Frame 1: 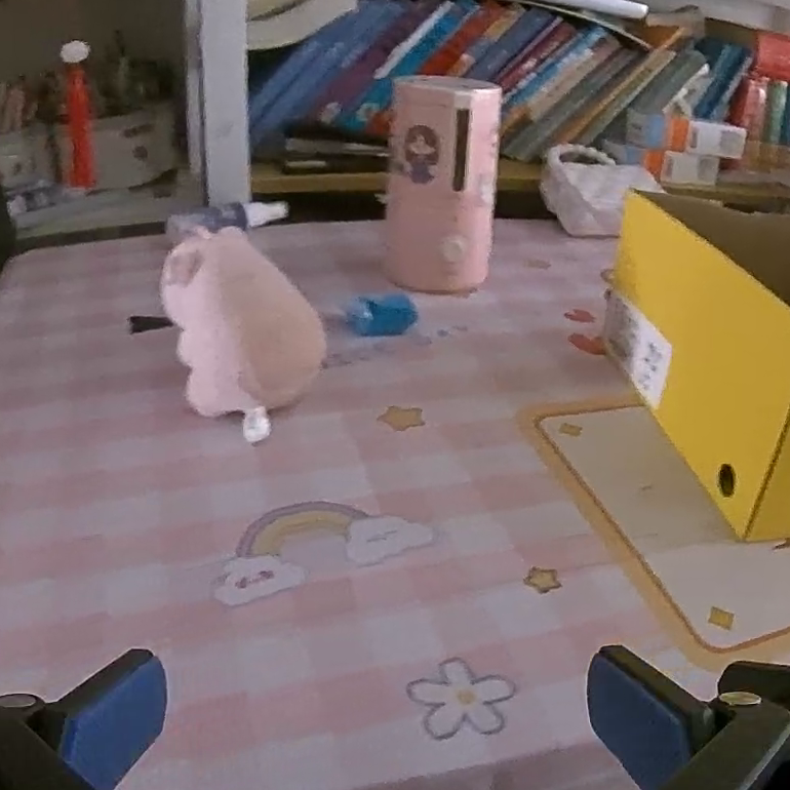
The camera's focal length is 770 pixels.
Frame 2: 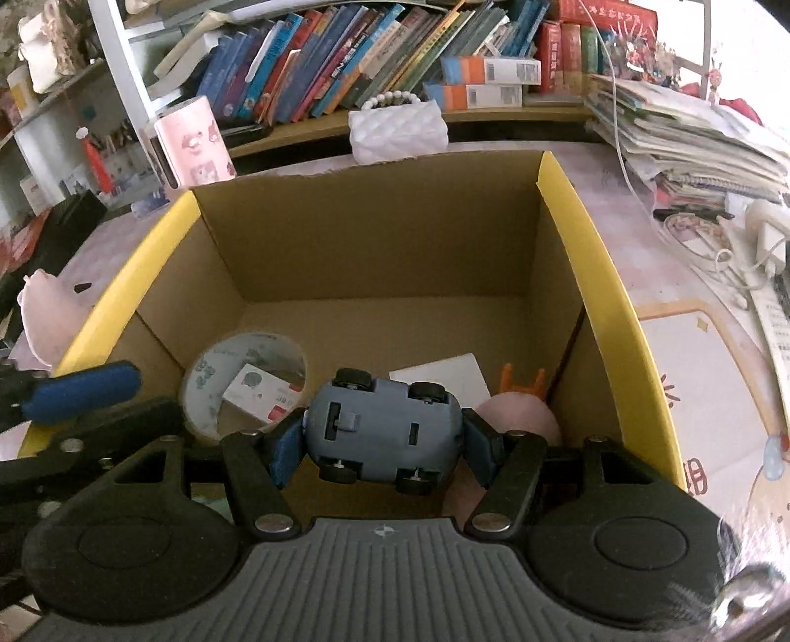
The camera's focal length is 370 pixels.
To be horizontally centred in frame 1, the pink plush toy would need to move right.
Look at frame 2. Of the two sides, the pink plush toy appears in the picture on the right.
